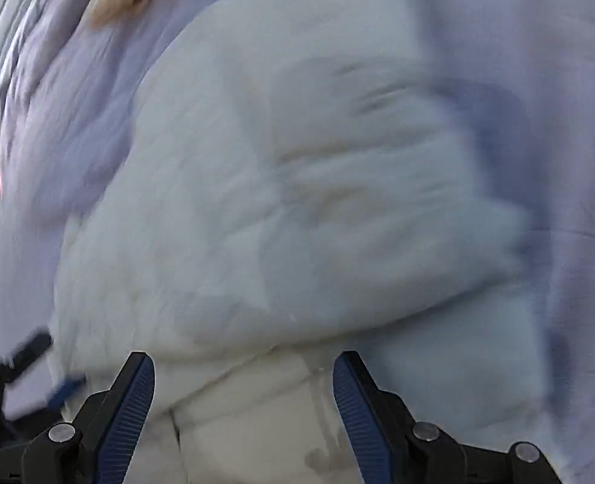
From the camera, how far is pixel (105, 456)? 2.6 in.
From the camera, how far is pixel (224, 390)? 6.3 in.
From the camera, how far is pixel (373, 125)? 4.6 in.
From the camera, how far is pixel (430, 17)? 5.0 in.
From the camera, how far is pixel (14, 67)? 34.3 in.
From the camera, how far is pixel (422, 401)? 4.1 in.
